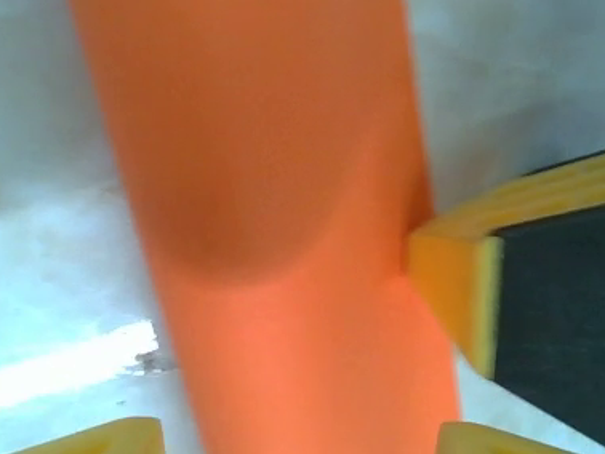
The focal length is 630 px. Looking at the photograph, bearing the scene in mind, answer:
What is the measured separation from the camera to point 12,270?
0.432ft

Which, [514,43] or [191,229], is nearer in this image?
[191,229]

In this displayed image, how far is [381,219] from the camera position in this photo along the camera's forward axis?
6.19 inches

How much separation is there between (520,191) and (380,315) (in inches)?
1.86

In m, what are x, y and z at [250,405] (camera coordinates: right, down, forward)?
(-0.012, 0.043, 0.151)

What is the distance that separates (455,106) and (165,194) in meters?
0.083

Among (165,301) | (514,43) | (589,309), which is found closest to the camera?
(589,309)

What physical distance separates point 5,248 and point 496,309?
0.102 m

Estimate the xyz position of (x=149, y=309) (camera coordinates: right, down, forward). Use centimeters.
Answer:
(-3.6, 1.9, 14.7)

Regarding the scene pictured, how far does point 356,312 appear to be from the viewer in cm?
15.8

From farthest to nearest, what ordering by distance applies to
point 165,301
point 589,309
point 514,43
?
point 514,43 > point 165,301 > point 589,309

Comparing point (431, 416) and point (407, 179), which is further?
point (431, 416)

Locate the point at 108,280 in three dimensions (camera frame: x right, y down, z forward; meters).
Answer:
(-0.044, 0.012, 0.141)

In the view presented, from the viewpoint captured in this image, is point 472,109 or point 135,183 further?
point 472,109

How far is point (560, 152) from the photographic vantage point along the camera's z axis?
19.0 centimetres

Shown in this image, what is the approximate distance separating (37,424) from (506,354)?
0.106 meters

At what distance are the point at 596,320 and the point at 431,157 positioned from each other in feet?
0.215

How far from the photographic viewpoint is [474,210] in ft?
0.518

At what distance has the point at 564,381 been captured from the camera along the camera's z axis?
0.413ft

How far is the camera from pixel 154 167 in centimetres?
12.8

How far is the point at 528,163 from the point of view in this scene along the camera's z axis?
185mm

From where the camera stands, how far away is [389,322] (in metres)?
0.166

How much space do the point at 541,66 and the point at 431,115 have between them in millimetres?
39
